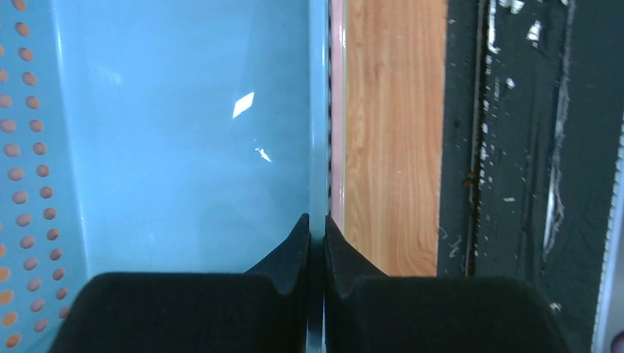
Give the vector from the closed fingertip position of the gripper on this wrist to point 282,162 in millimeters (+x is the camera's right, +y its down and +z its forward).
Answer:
(-22, -30, 61)

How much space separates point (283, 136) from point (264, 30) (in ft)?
0.224

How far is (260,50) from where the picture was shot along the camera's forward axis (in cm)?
20.4

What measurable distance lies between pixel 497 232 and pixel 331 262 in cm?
27.1

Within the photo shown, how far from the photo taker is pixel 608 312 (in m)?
0.308

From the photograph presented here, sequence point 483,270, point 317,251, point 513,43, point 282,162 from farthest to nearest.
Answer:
point 483,270, point 513,43, point 282,162, point 317,251

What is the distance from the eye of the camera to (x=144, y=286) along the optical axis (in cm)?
3.4

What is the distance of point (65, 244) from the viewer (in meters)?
0.231

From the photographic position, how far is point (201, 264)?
0.236 m

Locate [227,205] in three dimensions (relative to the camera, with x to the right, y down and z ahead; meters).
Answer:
(-0.063, 0.018, 0.223)

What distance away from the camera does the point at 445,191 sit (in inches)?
12.00

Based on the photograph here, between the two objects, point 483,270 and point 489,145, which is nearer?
point 489,145

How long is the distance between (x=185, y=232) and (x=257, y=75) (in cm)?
12.4

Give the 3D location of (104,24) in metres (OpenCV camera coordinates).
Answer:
(-0.148, -0.108, 0.218)

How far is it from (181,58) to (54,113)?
0.327 ft

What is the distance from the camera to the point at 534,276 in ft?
0.997

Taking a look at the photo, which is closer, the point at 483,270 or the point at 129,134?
the point at 129,134

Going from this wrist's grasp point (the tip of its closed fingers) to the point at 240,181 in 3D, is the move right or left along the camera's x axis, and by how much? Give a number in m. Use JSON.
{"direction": "left", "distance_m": 0.052}

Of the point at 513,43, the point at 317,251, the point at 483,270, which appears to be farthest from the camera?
the point at 483,270

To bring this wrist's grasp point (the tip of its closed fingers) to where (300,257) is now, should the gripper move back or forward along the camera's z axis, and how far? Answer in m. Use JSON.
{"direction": "back", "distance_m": 0.056}

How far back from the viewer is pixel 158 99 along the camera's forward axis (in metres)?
0.221

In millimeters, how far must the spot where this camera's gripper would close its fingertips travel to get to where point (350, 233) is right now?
166

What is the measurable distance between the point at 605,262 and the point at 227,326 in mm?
393

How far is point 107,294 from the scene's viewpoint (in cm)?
3.3

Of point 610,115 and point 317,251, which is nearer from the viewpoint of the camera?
point 317,251

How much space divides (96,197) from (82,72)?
0.091 m

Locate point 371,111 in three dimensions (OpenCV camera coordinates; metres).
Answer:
(0.048, -0.061, 0.286)
